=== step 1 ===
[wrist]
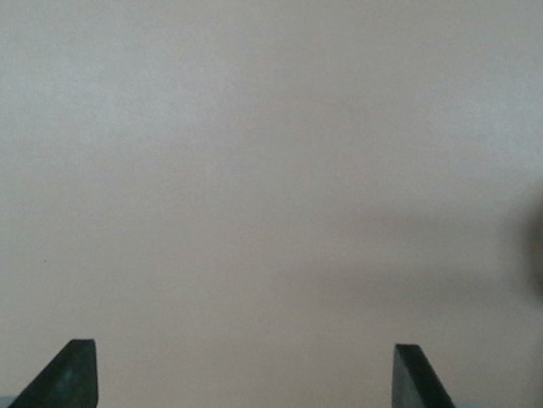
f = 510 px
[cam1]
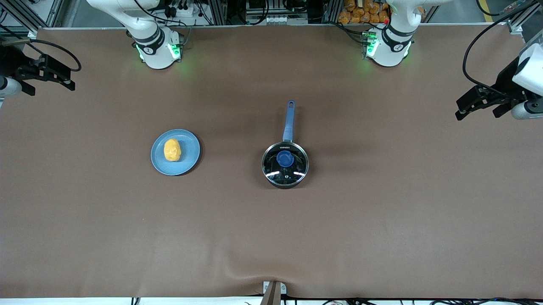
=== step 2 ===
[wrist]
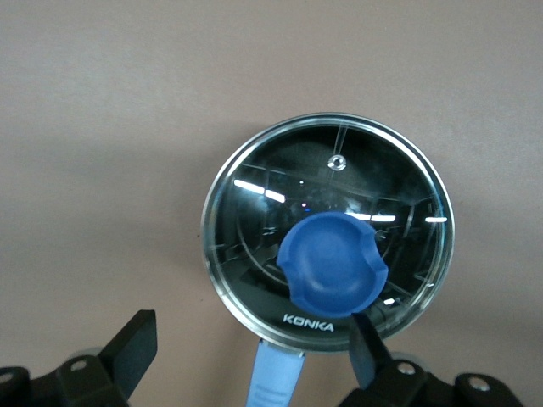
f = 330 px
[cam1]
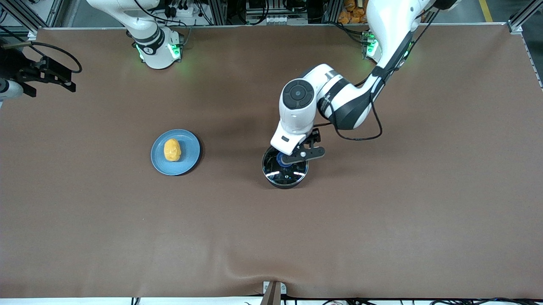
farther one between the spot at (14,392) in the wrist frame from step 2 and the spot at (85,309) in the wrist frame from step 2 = spot at (85,309) in the wrist frame from step 2
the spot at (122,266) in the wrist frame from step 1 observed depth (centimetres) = 61.5
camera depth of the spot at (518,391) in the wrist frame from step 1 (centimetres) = 63.2
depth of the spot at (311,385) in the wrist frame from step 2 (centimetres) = 34.0
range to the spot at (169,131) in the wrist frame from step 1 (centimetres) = 59.6
